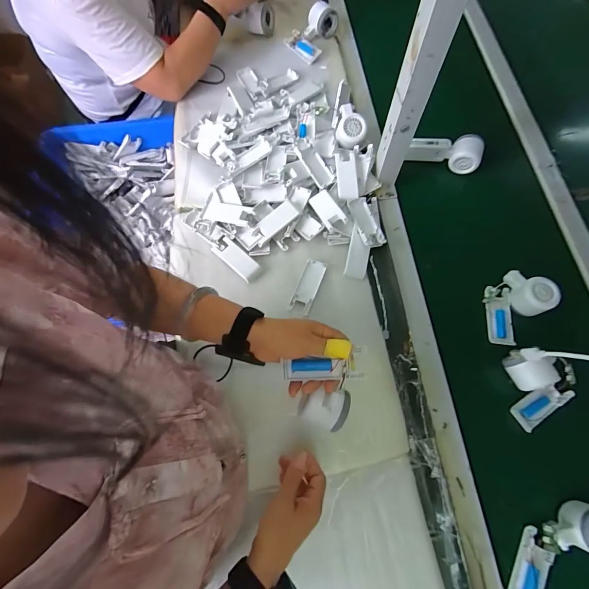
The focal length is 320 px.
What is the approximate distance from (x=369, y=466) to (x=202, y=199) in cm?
56.8

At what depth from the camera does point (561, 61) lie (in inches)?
34.32

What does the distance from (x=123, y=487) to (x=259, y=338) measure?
0.19 meters

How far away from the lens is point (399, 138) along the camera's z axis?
1.772 ft

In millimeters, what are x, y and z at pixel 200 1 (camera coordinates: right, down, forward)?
(-198, -620, 670)

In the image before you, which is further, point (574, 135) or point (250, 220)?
point (574, 135)

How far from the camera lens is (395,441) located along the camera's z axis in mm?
489

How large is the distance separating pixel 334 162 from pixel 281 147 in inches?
4.26

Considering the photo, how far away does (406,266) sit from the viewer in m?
0.61

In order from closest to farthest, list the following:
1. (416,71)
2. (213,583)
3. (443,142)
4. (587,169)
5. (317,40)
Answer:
(213,583) → (416,71) → (443,142) → (317,40) → (587,169)

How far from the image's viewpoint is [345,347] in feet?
1.22

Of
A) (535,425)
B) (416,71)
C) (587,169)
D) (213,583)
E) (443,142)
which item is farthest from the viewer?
(587,169)

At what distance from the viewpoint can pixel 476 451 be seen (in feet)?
1.76

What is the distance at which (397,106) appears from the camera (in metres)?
0.50

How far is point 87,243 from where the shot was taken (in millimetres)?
812

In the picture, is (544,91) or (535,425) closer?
(535,425)

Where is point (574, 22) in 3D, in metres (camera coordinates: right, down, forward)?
(0.752, -0.732, 0.849)

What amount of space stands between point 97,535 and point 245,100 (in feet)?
2.61

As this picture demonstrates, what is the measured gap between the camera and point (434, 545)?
44.9cm

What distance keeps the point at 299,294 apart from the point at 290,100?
1.476 ft

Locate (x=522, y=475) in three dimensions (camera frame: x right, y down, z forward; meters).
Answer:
(0.355, 0.282, 0.493)

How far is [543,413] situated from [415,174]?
51.0cm
